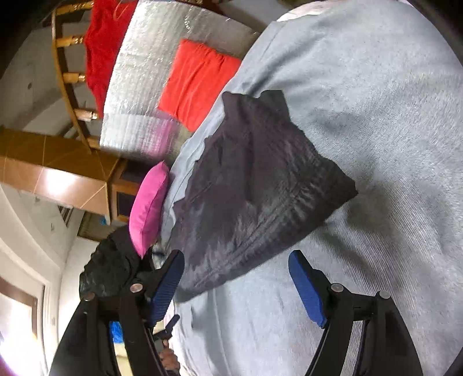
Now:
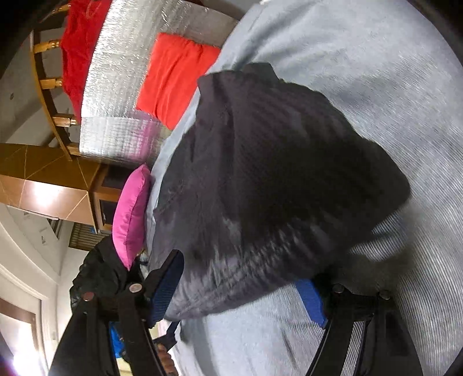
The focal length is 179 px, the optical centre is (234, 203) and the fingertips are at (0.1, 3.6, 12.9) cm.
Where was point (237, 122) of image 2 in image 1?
[256, 143]
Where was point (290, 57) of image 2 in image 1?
[297, 87]
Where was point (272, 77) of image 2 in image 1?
[283, 107]
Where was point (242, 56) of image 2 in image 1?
[260, 78]
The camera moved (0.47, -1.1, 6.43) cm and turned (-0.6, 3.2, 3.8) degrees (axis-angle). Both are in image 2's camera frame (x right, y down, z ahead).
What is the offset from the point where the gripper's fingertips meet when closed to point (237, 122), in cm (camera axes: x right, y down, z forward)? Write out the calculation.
Match in image 1: (256, 143)
Lens distortion: too large to triangulate
Depth ≈ 12.0 cm
Right of the camera ≈ 0.2 cm
Down from the camera ≈ -5.9 cm
Offset = (right, down, depth) - fingertips = (0.2, -5.9, 12.0) - (0.1, 3.6, 12.9) = (0.1, -9.5, -0.9) cm
Would closing now pinch that exact spot? no
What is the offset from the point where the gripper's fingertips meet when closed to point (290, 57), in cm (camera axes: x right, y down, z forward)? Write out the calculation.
Match in image 1: (297, 87)
Lens distortion: too large to triangulate
Depth ≈ 13.2 cm
Right of the camera ≈ 5.8 cm
Down from the camera ≈ -15.1 cm
Offset = (right, down, depth) - fingertips = (5.8, -15.1, 13.2) - (0.1, 3.6, 12.9) = (5.7, -18.7, 0.3) cm
Would closing now pinch that exact spot? no
